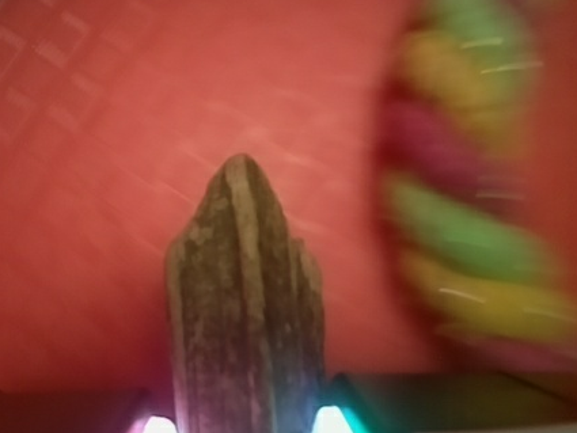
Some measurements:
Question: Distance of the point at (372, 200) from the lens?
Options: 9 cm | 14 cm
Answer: 9 cm

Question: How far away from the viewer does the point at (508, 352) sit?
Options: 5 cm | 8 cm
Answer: 8 cm

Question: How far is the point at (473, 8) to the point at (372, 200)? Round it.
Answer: 4 cm.

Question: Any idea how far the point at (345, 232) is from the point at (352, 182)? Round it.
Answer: 1 cm.

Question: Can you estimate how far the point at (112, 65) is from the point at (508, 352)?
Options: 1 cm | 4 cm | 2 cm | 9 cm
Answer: 9 cm

